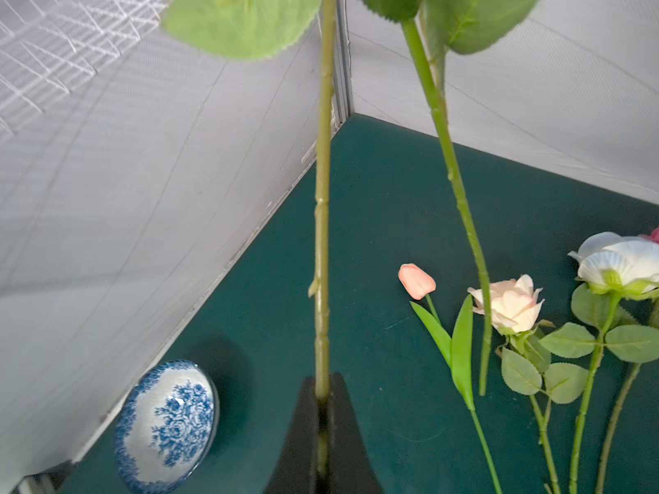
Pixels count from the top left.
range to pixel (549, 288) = 352 mm
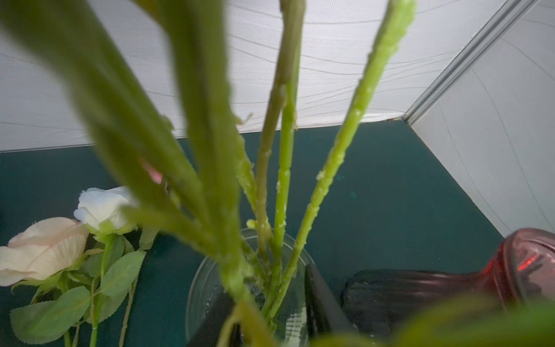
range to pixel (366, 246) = 331 mm
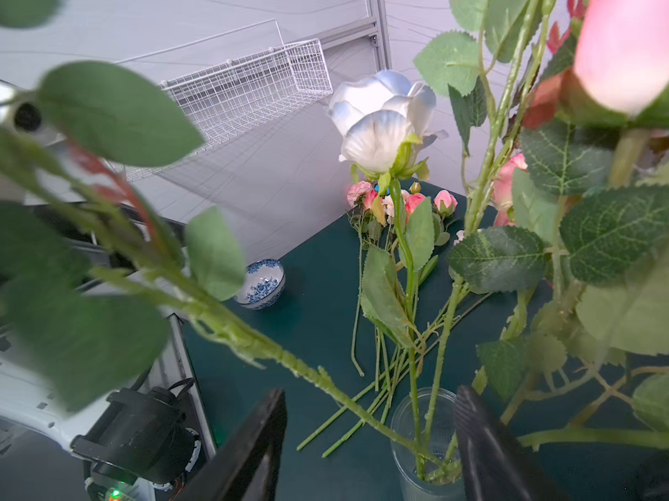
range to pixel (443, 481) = 198 mm
